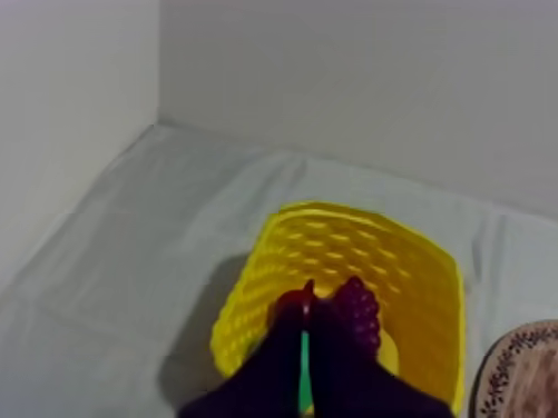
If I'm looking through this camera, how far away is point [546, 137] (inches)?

Around 22.3 inches.

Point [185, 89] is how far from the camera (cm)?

Somewhere near 68.5 centimeters.

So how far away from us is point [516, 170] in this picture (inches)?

I'd estimate 24.0 inches.

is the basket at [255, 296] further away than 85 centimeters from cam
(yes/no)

No

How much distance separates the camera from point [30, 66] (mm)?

Estimated at 381 millimeters.

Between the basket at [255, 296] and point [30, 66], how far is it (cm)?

Approximately 33.3 centimeters.

